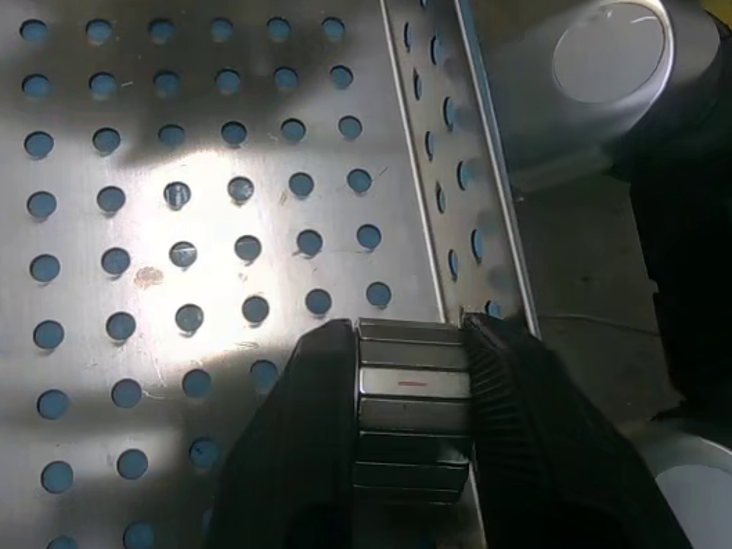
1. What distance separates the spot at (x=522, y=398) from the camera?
0.070 metres
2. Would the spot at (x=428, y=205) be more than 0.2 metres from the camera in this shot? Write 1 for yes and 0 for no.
0
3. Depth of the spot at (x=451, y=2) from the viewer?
0.125 metres
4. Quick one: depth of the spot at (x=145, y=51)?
0.140 metres
